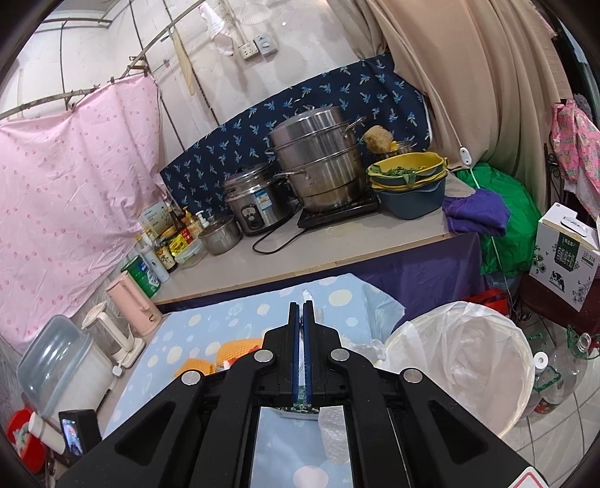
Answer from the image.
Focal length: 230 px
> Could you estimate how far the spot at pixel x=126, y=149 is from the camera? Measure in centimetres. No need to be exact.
87
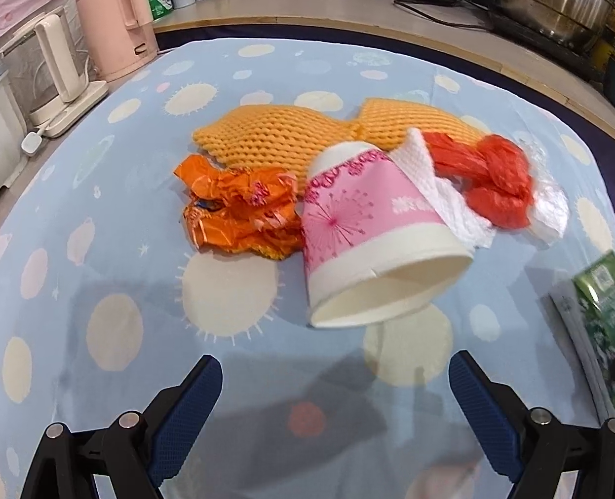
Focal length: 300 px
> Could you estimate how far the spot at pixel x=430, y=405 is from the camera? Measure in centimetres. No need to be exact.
13
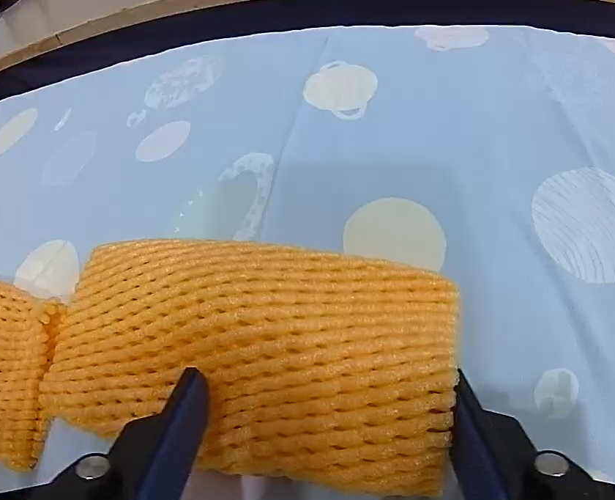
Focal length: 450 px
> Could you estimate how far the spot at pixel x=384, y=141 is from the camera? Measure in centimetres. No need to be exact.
17
